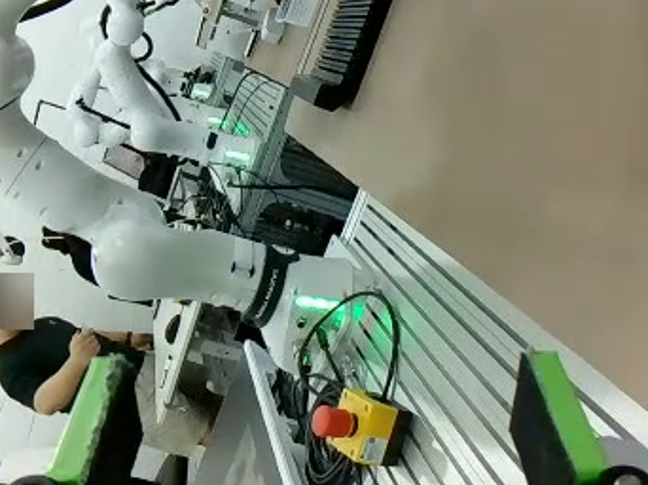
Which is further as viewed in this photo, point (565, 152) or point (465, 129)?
point (465, 129)

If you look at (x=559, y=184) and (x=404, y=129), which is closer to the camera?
(x=559, y=184)

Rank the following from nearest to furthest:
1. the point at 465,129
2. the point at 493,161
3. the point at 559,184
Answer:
the point at 559,184
the point at 493,161
the point at 465,129

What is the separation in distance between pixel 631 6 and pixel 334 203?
5.898 ft

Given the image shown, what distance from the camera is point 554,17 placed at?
0.474m

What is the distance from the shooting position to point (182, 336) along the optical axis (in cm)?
219.3

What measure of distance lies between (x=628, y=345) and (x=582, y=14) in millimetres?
242

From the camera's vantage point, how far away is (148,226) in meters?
0.948

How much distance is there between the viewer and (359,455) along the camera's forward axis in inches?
30.25

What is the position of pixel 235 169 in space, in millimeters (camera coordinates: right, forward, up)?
(-271, 2082, 223)

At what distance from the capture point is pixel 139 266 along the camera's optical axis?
0.939 meters

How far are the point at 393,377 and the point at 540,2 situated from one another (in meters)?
0.526

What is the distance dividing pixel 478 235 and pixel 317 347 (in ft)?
1.862

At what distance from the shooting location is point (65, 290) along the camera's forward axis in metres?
4.685

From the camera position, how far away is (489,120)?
20.80 inches

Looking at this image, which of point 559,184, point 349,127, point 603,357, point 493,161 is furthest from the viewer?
point 349,127

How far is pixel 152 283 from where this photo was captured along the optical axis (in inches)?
37.83

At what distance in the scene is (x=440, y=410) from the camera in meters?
0.745

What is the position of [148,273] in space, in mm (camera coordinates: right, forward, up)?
(-249, 951, -47)

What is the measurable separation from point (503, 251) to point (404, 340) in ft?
1.393

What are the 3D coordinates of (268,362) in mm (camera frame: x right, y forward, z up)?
(-102, 1243, -222)

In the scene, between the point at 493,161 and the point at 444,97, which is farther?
the point at 444,97

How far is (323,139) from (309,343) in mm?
309
